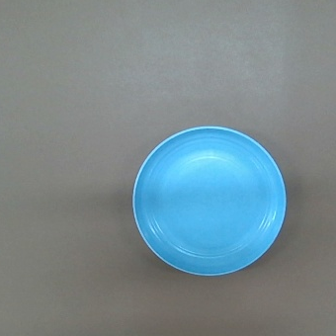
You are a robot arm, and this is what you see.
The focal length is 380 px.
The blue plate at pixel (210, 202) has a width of 19.6 cm.
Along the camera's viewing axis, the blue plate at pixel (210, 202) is 51.1 cm out.
